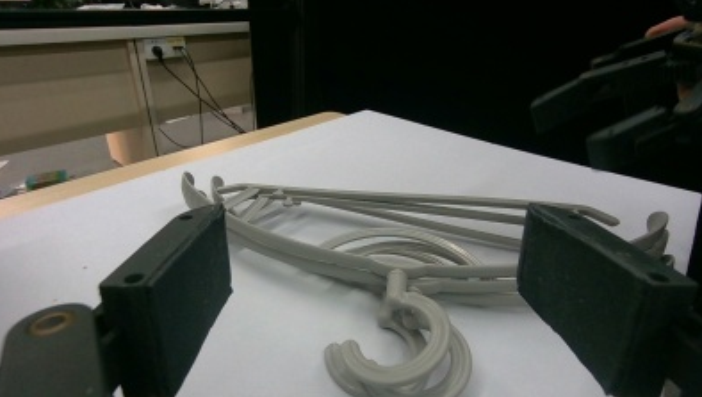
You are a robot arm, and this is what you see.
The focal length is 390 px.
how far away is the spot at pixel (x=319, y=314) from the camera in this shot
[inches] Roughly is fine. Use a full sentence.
The spot at pixel (x=319, y=314) is at a depth of 11 inches.
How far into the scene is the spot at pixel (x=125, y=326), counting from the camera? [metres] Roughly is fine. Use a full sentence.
Seen from the camera, the spot at pixel (x=125, y=326) lies at a depth of 0.07 metres.
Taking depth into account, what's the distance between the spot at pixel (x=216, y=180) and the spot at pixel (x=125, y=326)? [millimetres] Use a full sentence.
The straight-line distance between the spot at pixel (x=216, y=180) and the spot at pixel (x=125, y=326) is 350 millimetres.
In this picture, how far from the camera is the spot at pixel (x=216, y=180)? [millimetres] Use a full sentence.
The camera is separated from the spot at pixel (x=216, y=180) by 398 millimetres.
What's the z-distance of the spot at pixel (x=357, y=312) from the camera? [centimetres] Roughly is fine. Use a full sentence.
From the viewpoint of this photo, the spot at pixel (x=357, y=312) is 28 centimetres away.
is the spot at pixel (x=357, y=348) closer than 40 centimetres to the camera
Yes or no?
yes
